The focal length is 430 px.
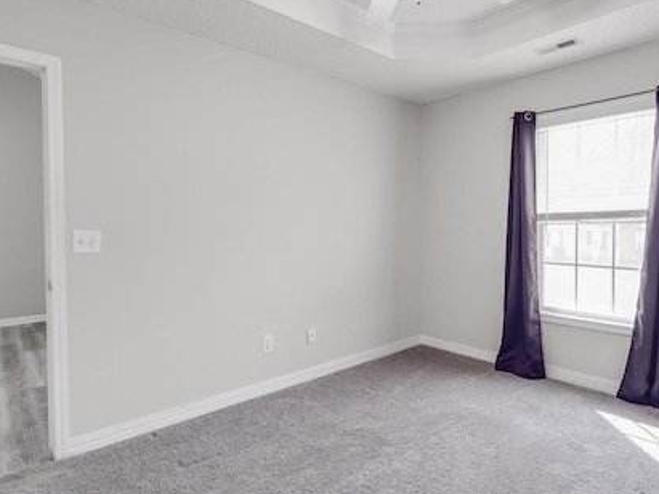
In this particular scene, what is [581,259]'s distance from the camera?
3157mm

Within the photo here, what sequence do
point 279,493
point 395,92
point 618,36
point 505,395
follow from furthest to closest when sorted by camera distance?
point 395,92 → point 505,395 → point 618,36 → point 279,493

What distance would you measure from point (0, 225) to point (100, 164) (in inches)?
156

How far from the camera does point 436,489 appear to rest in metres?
2.00

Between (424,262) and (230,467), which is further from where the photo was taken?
(424,262)

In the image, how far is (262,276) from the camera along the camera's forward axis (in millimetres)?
3240

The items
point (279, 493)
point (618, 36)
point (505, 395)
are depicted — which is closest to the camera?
point (279, 493)

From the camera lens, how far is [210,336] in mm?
3015

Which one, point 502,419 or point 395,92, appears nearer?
point 502,419

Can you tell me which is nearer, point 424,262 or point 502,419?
point 502,419

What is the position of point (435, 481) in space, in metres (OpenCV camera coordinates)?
(0.53, 1.14, 2.06)

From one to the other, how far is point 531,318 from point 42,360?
4.36 metres

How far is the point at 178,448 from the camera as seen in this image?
2.54 m

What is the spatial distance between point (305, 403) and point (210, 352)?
0.74 meters

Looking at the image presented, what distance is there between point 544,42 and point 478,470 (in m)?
2.66

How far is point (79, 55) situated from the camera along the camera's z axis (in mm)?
2481

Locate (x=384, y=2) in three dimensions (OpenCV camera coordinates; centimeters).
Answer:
(28, -120, 204)

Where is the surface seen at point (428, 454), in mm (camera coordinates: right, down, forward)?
(557, 1126, 2308)

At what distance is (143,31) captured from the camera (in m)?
2.67

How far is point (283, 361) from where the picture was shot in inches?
133

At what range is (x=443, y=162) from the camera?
4047 millimetres

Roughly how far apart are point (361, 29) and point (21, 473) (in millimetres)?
3158

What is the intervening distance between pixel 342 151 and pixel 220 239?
1.30m
